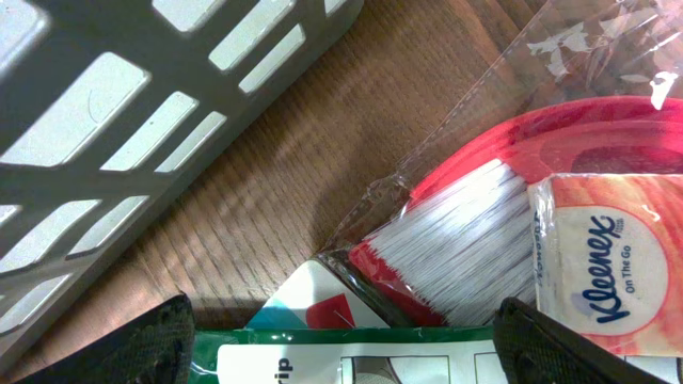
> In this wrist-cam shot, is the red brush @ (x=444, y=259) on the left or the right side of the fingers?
right
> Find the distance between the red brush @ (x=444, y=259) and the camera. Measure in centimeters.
14.2
